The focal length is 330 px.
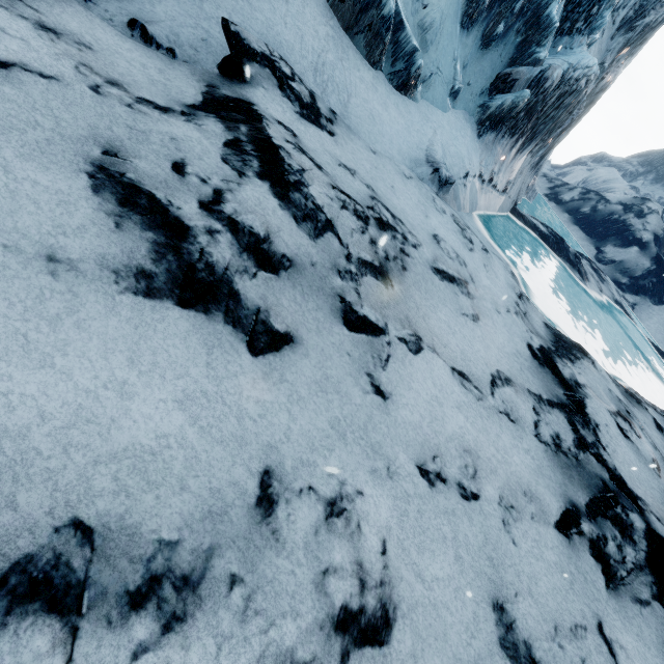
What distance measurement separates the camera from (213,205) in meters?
3.95

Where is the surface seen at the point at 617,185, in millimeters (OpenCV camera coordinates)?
(48939, -25136, 56844)

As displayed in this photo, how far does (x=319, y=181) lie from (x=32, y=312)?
412 centimetres

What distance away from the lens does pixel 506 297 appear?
30.4 feet

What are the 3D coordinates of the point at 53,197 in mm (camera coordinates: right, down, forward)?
(-2596, -1252, 3094)

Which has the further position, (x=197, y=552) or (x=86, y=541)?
(x=197, y=552)

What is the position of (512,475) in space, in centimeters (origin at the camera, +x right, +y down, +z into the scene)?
(263, 210, 486)

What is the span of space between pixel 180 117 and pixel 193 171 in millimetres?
1138

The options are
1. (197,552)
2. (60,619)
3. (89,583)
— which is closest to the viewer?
(60,619)

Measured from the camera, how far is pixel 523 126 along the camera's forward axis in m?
14.4

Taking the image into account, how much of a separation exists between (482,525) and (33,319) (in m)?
5.02

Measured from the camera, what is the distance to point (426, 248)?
7.29m

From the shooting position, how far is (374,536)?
124 inches

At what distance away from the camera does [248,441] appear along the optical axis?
3.01 meters

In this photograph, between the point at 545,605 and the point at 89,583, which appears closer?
the point at 89,583

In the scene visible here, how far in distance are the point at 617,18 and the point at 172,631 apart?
33042mm

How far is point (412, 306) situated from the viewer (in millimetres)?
5691

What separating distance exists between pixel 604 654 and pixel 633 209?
43469 mm

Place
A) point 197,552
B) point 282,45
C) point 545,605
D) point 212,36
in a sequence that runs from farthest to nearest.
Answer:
1. point 282,45
2. point 212,36
3. point 545,605
4. point 197,552

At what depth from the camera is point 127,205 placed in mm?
3430

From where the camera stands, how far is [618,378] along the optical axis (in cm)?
1402

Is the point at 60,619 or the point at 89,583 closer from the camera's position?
the point at 60,619

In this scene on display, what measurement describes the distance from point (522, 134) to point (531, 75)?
7.97 ft
